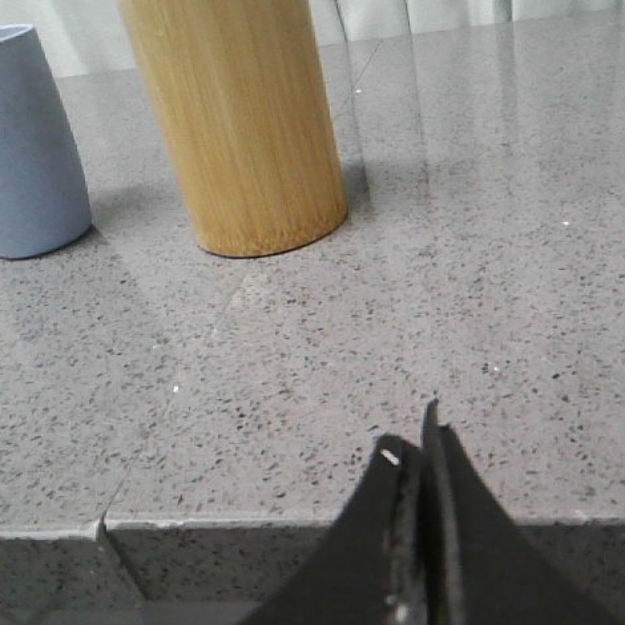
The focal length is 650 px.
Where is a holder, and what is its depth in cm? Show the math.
Position in the image: (238, 120)
Edges: (162, 134), (328, 101)
Size in pixels = sqrt((328 - 162)^2 + (134 - 101)^2) = 169 px
Actual size: about 7.7 cm
Depth = focal length * actual size / size in pixels = 650 * 7.7 / 169 = 29.6 cm
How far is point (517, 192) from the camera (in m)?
0.340
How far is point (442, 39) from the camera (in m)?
0.675
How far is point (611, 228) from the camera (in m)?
0.294
